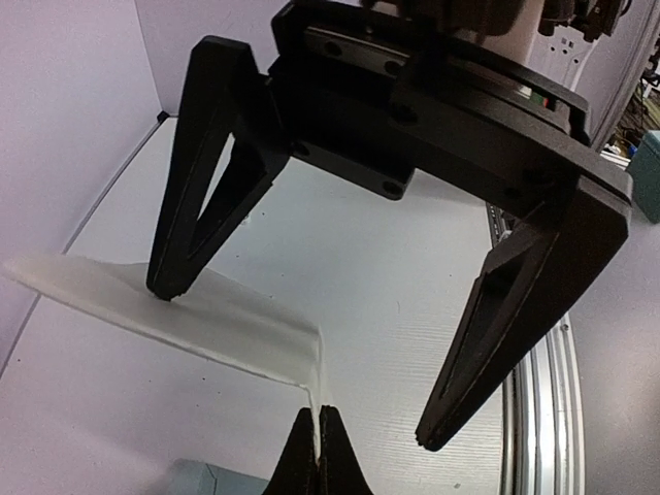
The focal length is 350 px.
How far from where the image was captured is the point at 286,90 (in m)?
0.11

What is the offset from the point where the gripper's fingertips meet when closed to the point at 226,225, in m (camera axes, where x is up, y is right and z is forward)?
(0.058, -0.033, 0.027)

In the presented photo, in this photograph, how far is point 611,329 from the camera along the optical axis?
0.41m

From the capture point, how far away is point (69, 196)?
0.53 meters

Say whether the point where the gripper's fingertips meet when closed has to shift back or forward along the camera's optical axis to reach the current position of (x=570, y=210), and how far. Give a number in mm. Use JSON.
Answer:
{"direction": "back", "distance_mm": 28}

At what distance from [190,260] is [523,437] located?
432 millimetres

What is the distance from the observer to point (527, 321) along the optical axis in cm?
7.0

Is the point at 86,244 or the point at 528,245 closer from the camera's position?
the point at 528,245

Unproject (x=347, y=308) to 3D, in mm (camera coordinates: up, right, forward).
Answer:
(-88, 35, 455)

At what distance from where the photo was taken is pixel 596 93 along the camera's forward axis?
54.8 cm

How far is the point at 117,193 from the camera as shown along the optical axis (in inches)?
23.46

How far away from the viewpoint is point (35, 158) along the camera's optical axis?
0.43 meters

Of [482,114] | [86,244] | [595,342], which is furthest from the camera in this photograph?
[86,244]

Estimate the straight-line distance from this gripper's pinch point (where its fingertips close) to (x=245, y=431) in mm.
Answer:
319

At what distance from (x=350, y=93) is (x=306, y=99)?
0.02 metres

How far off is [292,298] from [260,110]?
37.5cm

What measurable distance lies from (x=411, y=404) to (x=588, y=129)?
1.228ft

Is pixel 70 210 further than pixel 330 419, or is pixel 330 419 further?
pixel 70 210

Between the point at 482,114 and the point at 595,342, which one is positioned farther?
the point at 595,342

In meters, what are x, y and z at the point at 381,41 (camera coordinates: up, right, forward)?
(0.059, 0.018, 0.091)

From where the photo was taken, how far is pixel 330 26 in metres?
0.10

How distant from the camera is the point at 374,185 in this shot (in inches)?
5.24

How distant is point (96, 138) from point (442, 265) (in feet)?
2.19

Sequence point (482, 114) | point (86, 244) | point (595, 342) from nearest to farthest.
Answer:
1. point (482, 114)
2. point (595, 342)
3. point (86, 244)

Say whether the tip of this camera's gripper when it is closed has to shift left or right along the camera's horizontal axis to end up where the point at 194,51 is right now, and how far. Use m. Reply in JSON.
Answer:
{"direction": "left", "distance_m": 0.037}

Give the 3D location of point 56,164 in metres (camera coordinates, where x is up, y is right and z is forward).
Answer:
(0.134, -0.458, 0.478)
